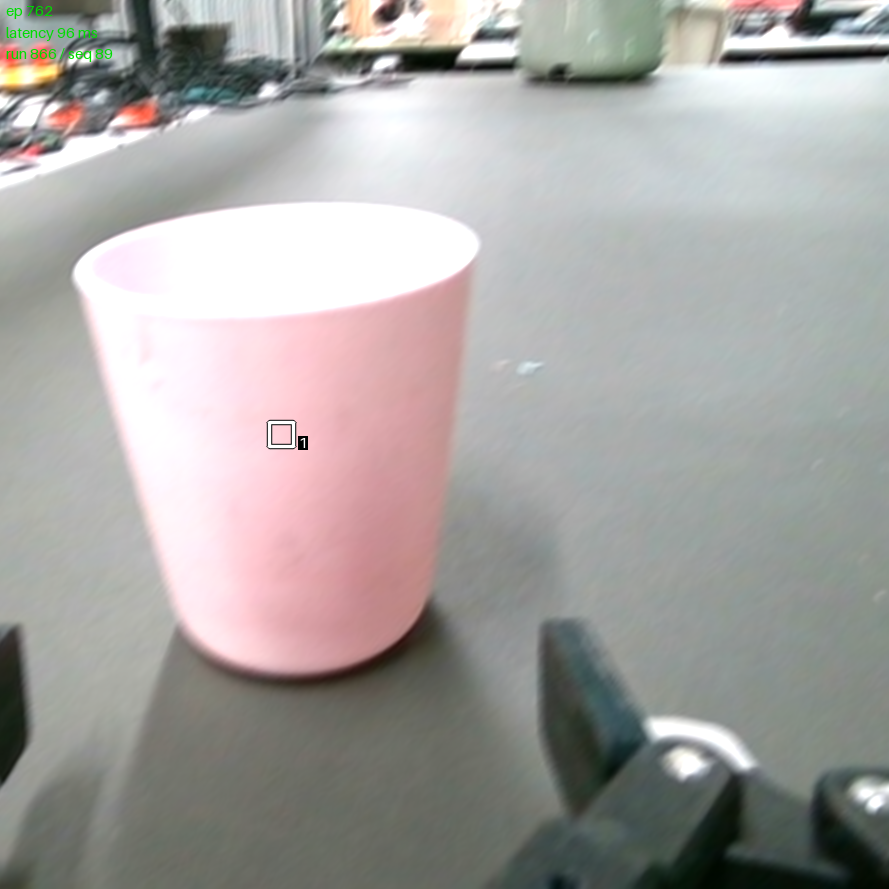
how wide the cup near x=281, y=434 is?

6 centimetres or so.

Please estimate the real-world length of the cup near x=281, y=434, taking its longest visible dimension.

10 centimetres.

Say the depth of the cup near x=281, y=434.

Close to 15 centimetres.

